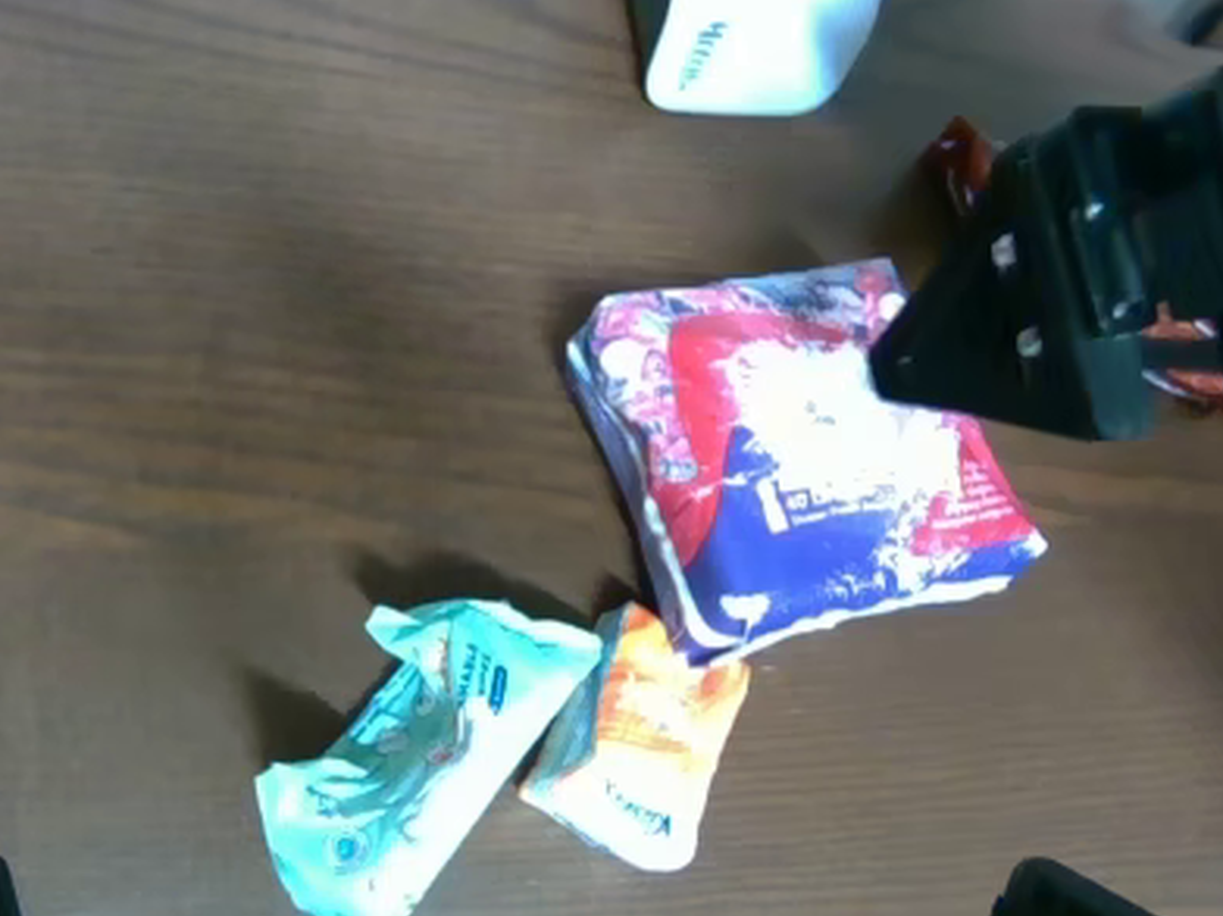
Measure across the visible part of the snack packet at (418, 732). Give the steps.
Actual size ≈ 10.7 cm
Edges: (300, 905), (505, 606)
Size in pixels = sqrt((505 - 300)^2 + (905 - 606)^2) = 363 px
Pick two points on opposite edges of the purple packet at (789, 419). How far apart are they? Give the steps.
Actual size ≈ 11.9 cm
Edges: (734, 281), (868, 615)
Size in pixels = sqrt((868 - 734)^2 + (615 - 281)^2) = 360 px
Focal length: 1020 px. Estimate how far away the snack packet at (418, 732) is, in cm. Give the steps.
Depth = focal length * actual size / size in pixels = 1020 * 10.7 / 363 = 30.1 cm
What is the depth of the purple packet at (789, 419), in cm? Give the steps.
Depth = focal length * actual size / size in pixels = 1020 * 11.9 / 360 = 33.7 cm
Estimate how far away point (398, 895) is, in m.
0.293
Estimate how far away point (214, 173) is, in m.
0.378
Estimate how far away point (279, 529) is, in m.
0.348
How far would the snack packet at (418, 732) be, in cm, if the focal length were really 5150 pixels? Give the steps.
Depth = focal length * actual size / size in pixels = 5150 * 10.7 / 363 = 151.8 cm
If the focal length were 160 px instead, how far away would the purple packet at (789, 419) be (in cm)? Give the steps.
Depth = focal length * actual size / size in pixels = 160 * 11.9 / 360 = 5.3 cm
